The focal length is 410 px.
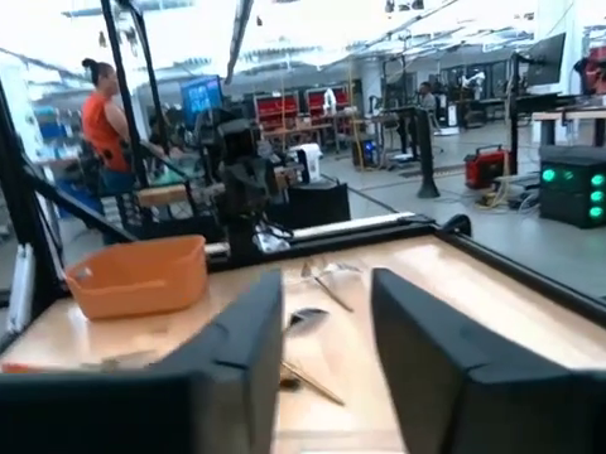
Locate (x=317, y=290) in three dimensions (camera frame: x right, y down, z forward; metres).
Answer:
(0.021, 0.097, 0.622)

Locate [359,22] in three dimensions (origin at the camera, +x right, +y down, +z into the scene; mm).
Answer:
(661, -2431, 4862)

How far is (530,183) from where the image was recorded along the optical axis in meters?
4.342

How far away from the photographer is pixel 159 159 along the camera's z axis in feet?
7.703

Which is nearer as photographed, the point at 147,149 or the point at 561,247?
the point at 147,149

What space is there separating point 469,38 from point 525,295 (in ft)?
17.222

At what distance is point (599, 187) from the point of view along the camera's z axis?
3.353 m

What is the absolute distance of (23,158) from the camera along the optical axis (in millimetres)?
666

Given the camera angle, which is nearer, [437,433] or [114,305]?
[437,433]

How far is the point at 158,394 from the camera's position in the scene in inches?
1.34

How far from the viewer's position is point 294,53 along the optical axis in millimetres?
4840

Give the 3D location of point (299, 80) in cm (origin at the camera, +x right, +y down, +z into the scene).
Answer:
(-4.4, -176.8, 492.2)

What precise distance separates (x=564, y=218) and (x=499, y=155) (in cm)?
130.2

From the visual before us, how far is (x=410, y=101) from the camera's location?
16.960 feet

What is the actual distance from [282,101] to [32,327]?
4.604 metres

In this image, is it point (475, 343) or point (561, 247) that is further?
point (561, 247)

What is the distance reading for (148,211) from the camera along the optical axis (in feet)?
6.727

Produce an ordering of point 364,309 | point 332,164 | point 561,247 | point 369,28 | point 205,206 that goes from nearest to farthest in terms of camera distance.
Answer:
point 364,309
point 205,206
point 561,247
point 369,28
point 332,164

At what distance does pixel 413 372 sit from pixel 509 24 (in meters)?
5.754

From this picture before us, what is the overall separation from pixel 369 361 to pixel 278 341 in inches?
14.71

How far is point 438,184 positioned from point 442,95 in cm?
111.3

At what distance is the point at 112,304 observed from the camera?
1.983 ft

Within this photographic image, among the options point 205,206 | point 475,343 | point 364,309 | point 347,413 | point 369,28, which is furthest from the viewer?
point 369,28
